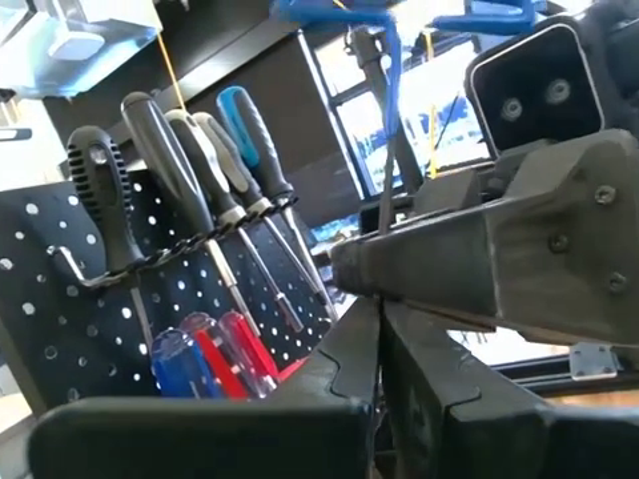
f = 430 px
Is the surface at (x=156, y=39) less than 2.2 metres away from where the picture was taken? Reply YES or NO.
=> NO
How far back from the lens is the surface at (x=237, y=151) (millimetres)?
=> Roughly 374 millimetres from the viewpoint.
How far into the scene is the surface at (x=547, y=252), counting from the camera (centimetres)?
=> That's 12.0 centimetres.
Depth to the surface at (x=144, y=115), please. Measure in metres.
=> That's 0.310 metres.
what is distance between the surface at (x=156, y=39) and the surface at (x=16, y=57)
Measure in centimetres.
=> Approximately 105.8 centimetres.
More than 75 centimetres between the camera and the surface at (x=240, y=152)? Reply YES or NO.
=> NO
